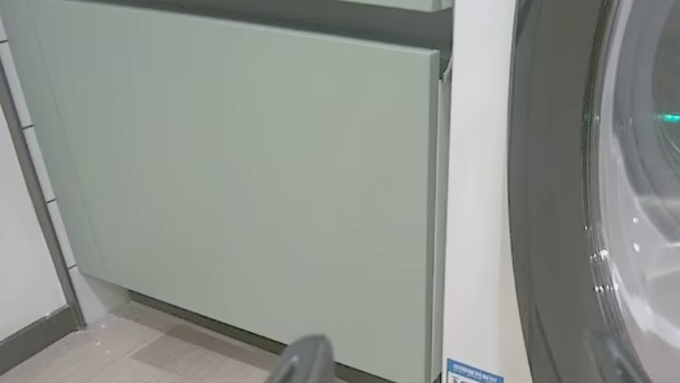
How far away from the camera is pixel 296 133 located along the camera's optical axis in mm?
672

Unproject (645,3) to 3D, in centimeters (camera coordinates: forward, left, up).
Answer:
(44.3, -21.5, 13.6)

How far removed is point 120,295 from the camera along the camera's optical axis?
110.8 centimetres

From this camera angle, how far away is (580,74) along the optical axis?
0.461m

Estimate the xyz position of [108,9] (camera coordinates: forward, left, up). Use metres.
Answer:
(0.750, 0.234, 0.185)

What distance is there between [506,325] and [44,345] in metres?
0.741

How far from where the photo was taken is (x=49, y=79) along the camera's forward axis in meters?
0.866

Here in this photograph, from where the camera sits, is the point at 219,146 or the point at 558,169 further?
the point at 219,146

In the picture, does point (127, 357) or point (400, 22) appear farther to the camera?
point (127, 357)

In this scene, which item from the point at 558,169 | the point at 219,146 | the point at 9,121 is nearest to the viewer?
the point at 558,169

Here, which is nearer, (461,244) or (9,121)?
(461,244)

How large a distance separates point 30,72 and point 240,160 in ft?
1.048

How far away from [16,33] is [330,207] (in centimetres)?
44.8

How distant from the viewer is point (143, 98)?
30.68 inches

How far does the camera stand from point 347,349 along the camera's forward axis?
77.1 cm

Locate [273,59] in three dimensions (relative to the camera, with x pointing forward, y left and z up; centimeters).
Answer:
(64.6, 6.0, 12.2)

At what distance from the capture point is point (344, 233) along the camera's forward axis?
0.690 m

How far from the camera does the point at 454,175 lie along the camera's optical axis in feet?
1.900

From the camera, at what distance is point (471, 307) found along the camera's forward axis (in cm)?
63.1

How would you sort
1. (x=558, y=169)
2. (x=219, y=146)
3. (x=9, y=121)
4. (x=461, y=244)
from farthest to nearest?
(x=9, y=121), (x=219, y=146), (x=461, y=244), (x=558, y=169)

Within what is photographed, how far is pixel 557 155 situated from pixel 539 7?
0.106 meters

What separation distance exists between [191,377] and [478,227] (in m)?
0.548

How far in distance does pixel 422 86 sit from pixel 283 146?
183mm
